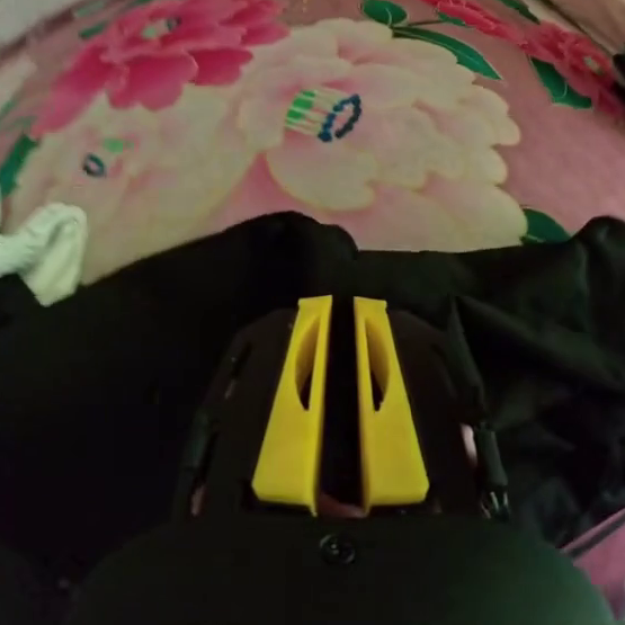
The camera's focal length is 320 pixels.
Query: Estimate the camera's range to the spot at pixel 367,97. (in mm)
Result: about 364 mm
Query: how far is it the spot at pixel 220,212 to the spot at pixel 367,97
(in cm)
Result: about 25.5 cm
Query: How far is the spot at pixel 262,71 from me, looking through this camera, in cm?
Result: about 39.2 cm
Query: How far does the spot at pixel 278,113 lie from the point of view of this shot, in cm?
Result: about 35.7 cm
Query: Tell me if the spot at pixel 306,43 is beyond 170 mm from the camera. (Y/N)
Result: Y
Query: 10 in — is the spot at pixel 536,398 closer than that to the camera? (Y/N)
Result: Y
